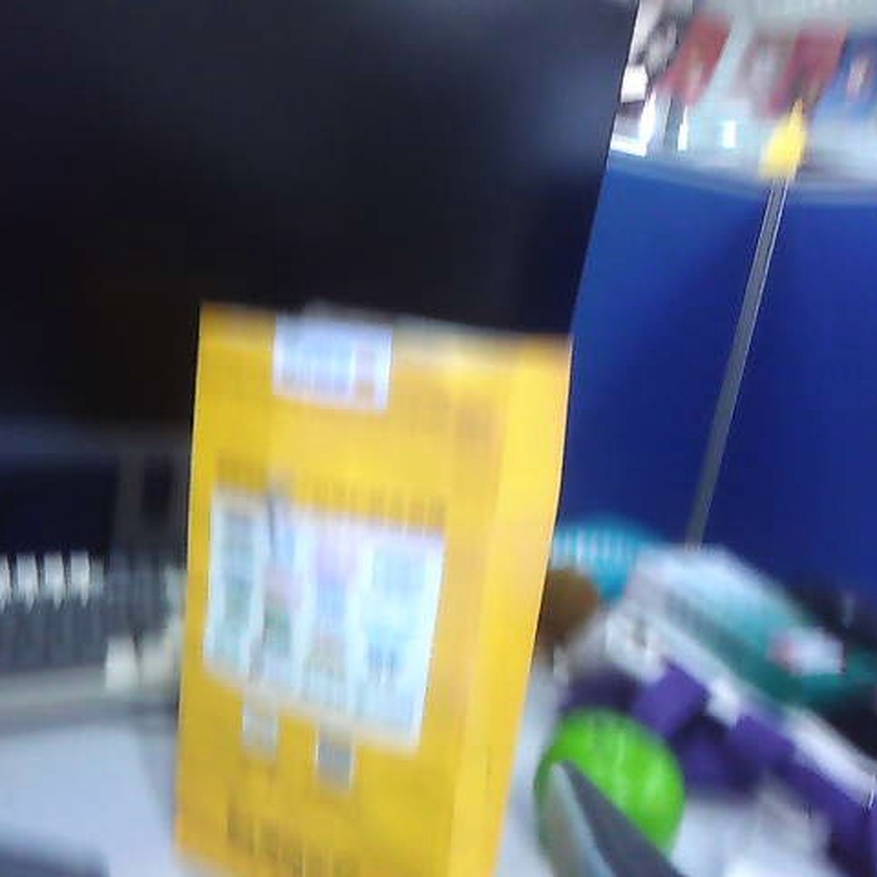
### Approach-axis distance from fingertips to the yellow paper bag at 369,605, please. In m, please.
roughly 0.215 meters

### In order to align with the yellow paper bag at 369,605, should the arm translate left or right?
right

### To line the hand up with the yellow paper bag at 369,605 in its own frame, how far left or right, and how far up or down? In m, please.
0.028 meters to the right and 0.157 meters down

